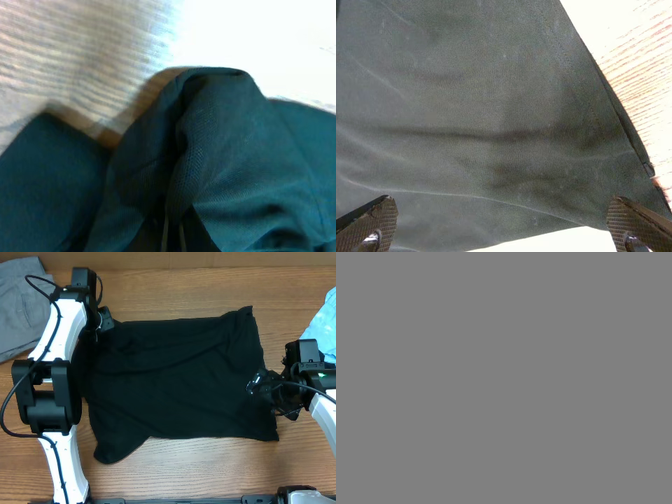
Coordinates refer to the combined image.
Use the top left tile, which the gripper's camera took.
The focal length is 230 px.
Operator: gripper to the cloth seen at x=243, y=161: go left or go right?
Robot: Right.
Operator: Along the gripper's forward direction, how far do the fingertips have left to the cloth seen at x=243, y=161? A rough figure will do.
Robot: 0.05 metres.
